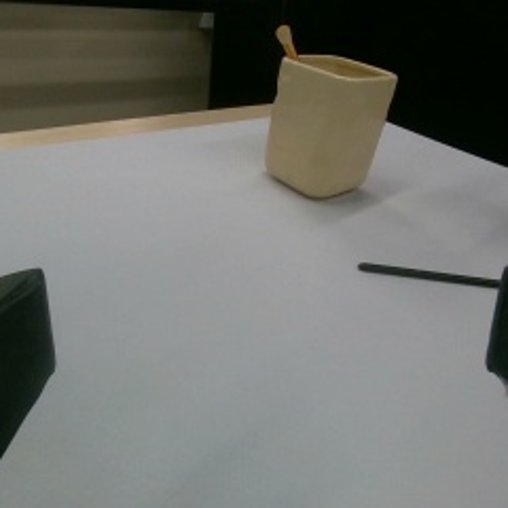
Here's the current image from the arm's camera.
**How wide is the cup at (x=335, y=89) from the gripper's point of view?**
roughly 3.9 inches

